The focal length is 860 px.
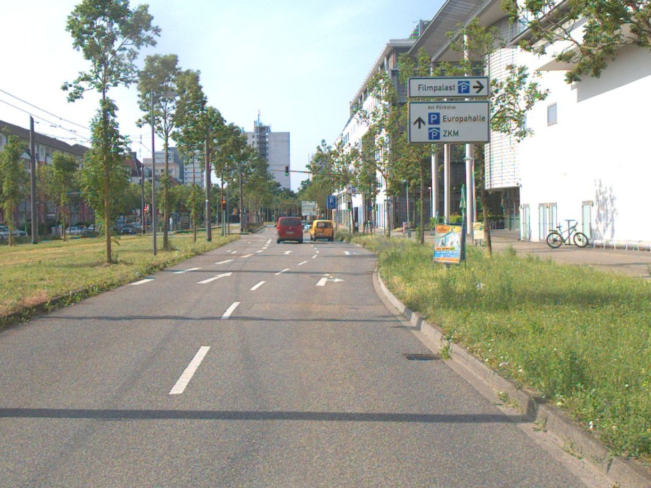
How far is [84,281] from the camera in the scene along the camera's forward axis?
61.2 feet

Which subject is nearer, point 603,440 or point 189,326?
point 603,440

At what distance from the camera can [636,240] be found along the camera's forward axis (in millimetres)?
35492

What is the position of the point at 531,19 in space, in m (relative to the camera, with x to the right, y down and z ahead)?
(3.74, -3.89, 15.64)

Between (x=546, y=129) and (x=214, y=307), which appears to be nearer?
(x=214, y=307)

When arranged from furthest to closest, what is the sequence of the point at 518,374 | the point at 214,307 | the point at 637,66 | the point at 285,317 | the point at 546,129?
1. the point at 546,129
2. the point at 637,66
3. the point at 214,307
4. the point at 285,317
5. the point at 518,374

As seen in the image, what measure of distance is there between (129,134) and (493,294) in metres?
15.4

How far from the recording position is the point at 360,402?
7.38 metres

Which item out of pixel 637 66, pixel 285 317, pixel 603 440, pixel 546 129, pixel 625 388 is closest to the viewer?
pixel 603 440

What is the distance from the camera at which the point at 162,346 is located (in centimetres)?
1054

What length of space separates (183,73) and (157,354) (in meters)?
31.0

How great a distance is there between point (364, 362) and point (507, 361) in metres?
1.91

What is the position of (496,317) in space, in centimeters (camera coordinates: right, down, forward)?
(226, 93, 1147)

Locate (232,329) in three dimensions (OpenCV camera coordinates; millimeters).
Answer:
(-1338, 1165, 12356)

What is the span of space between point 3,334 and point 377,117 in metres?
27.7

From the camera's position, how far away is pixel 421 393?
7931mm

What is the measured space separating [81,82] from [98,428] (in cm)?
2070

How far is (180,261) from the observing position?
3224 centimetres

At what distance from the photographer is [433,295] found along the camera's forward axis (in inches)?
580

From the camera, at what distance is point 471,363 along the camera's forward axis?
30.8ft

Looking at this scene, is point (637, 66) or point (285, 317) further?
point (637, 66)

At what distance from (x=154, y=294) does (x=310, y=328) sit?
252 inches

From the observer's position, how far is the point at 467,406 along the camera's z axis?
7.36 metres
